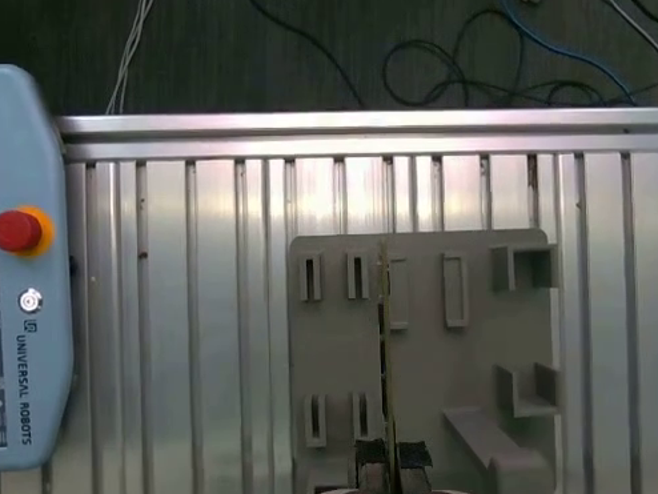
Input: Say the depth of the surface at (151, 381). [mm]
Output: 425 millimeters.
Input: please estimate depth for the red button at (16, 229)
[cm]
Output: 37 centimeters.
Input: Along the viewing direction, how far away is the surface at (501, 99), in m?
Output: 1.27 meters.
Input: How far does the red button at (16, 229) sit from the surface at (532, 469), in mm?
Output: 360 millimeters.
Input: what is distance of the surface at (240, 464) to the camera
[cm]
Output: 42 centimeters.
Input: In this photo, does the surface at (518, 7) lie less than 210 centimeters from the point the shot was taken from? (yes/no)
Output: Yes.
